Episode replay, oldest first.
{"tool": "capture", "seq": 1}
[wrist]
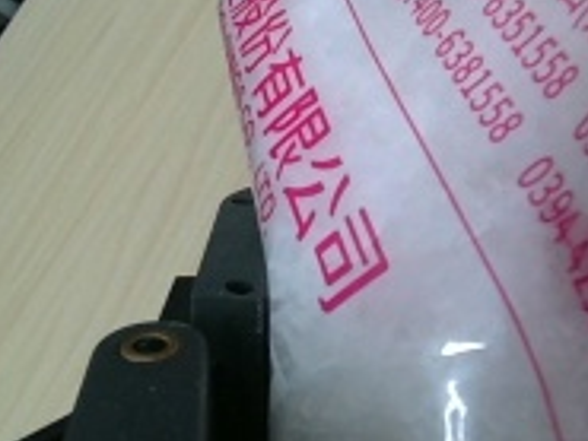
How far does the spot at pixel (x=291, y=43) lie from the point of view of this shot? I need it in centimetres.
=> About 7.0 cm.
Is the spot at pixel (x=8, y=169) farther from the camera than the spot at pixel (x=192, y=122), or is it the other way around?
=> The spot at pixel (x=8, y=169).
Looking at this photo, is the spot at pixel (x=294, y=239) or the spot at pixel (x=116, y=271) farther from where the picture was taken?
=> The spot at pixel (x=116, y=271).
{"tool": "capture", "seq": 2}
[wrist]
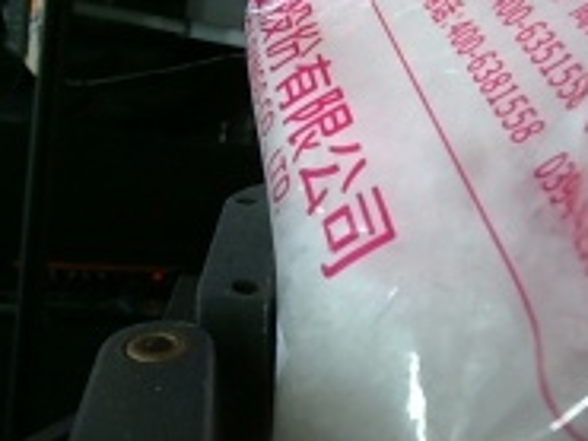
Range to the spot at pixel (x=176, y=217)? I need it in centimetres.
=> About 165.6 cm.
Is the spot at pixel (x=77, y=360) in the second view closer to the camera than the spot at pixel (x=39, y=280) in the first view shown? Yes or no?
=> No.
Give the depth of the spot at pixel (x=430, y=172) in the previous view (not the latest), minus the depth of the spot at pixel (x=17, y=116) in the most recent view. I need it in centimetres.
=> -164.7 cm.
